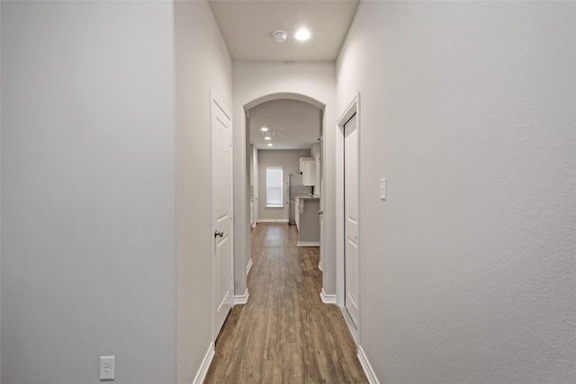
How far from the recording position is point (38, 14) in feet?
4.97

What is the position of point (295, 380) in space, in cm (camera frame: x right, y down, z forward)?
(5, 123, 191)

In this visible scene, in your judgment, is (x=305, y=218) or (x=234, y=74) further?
(x=305, y=218)

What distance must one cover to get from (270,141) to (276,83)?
5.55 meters

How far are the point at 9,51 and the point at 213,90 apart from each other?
1.16m

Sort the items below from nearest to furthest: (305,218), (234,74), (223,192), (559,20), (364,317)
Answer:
(559,20), (364,317), (223,192), (234,74), (305,218)

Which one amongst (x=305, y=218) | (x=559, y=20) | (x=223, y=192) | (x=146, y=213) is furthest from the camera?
(x=305, y=218)

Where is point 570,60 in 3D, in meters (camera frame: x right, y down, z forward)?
(0.55, -0.26, 0.58)

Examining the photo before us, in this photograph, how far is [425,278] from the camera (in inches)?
46.8

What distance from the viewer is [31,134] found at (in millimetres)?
1524

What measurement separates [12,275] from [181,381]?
1041mm

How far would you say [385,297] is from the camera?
1.65 m

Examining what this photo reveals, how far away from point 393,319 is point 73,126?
194 centimetres

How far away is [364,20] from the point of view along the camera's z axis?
6.58 ft

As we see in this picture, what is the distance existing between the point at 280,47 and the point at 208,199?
168 centimetres

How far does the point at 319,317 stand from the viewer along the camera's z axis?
9.30 ft

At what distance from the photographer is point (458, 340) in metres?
0.95

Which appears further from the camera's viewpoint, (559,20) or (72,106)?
(72,106)

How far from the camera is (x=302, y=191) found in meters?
9.27

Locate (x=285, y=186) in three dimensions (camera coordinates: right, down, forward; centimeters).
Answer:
(-8, -19, 1062)

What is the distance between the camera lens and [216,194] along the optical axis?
7.73ft

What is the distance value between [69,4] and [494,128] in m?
1.98

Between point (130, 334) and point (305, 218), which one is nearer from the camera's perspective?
point (130, 334)
